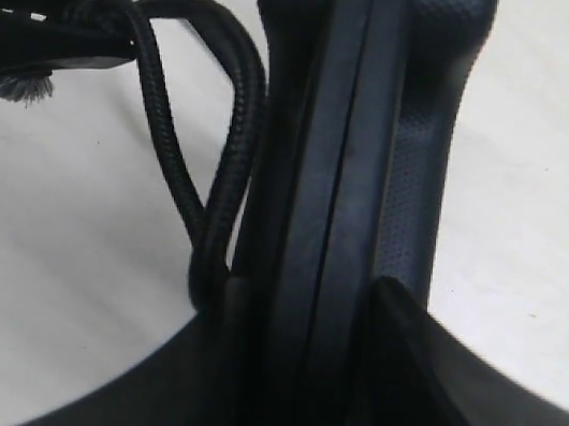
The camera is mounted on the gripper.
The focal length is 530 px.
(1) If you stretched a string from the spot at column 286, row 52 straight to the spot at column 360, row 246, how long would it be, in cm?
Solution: Roughly 5.5 cm in a straight line.
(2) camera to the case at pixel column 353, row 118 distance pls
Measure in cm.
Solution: About 10.5 cm.
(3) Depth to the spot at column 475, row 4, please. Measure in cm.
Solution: About 11.3 cm.
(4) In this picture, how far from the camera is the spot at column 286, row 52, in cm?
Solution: Around 12.9 cm.
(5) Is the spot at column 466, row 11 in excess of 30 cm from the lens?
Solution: No.
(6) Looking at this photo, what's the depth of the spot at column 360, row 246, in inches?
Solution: Depth: 4.0 in.
